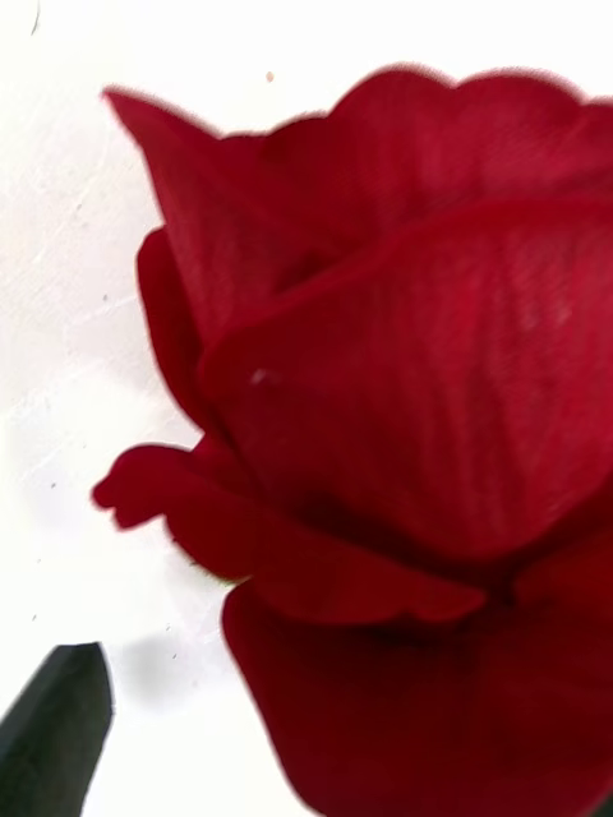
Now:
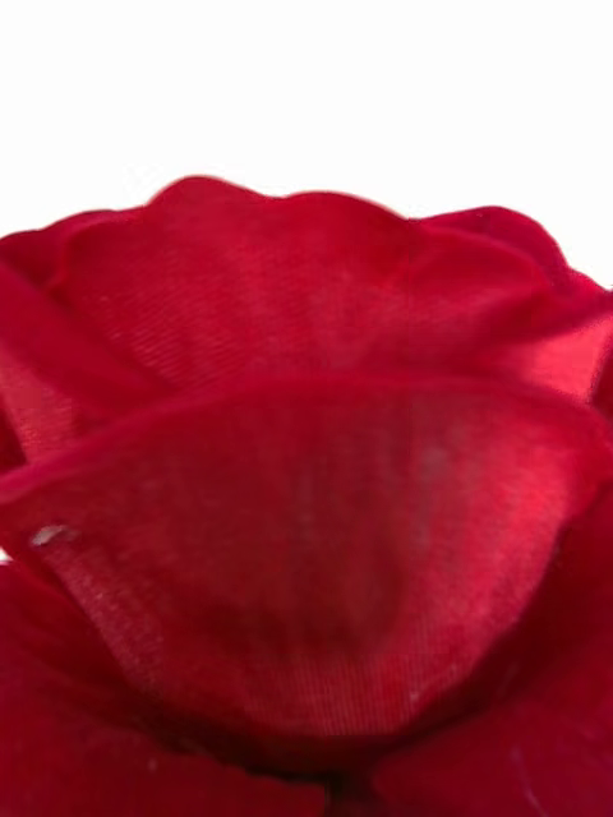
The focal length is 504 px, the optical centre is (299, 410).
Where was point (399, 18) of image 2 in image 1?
out of view
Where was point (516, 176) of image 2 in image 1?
out of view
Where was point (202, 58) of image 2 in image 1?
out of view
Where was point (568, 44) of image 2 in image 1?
out of view
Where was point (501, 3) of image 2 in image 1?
out of view
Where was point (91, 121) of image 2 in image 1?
out of view
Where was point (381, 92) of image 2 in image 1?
out of view
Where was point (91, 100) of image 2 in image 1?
out of view
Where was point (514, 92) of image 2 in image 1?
out of view
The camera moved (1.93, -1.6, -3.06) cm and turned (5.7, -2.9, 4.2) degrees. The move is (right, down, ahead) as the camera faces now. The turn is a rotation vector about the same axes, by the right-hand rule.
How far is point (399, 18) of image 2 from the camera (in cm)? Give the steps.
Same point in image 1: out of view, so can't triangulate
Depth by eye ~ 10.9 cm
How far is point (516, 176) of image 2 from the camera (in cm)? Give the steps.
Same point in image 1: out of view, so can't triangulate
Depth by eye ~ 11.0 cm
